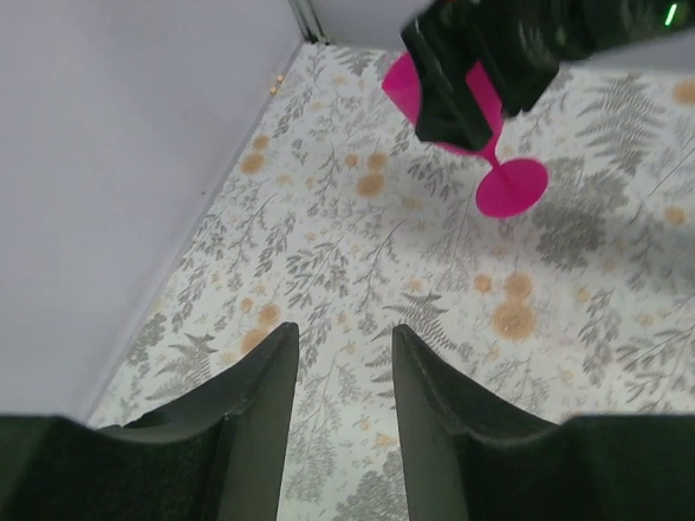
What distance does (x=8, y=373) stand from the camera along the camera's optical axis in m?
0.525

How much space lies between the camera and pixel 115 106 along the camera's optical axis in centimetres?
56.0

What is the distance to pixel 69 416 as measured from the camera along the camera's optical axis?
23.90 inches

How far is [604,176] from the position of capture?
0.548 m

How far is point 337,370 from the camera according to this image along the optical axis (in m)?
0.543

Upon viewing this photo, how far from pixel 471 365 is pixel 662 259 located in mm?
237

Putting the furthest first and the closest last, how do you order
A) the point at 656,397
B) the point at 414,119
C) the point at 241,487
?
1. the point at 656,397
2. the point at 414,119
3. the point at 241,487

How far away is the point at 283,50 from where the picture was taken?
31.74 inches

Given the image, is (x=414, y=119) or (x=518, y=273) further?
(x=518, y=273)

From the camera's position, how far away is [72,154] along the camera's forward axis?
52.9cm

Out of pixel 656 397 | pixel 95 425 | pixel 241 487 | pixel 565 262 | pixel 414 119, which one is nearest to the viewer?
pixel 241 487

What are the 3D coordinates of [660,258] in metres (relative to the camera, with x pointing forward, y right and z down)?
(0.490, 0.340, -0.003)

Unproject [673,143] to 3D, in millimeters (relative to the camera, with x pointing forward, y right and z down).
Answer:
(541, 388, -140)

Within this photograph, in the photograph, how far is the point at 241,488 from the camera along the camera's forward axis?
7.5cm

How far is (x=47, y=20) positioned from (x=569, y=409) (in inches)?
25.98

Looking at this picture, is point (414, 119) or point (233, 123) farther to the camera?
point (233, 123)

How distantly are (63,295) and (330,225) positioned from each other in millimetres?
345

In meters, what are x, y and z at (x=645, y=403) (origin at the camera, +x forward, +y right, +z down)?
(0.436, 0.292, 0.140)

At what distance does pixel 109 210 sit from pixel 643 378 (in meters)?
0.641

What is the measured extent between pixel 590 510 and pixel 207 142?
2.423ft

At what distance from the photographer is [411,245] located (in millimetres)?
585

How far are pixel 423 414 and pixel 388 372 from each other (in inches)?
17.71

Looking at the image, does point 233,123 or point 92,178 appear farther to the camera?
point 233,123
